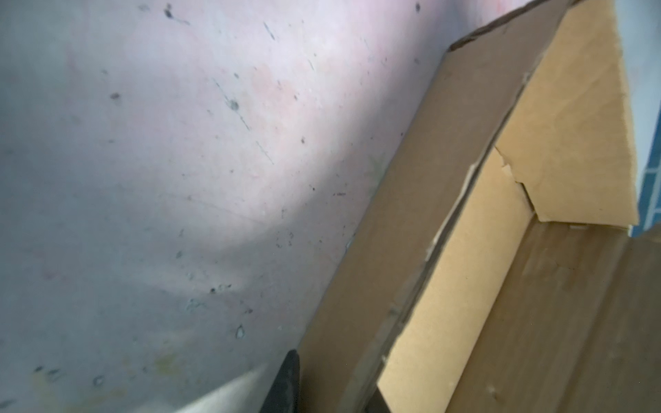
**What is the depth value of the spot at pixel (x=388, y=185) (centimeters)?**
10.6 centimeters

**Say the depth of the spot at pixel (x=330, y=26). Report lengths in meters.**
0.089 meters

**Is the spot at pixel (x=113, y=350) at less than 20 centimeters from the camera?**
yes

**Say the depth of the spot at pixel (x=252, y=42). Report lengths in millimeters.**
78 millimeters

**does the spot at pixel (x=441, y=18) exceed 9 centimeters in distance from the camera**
yes

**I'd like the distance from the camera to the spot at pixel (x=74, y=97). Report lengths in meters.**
0.061 meters

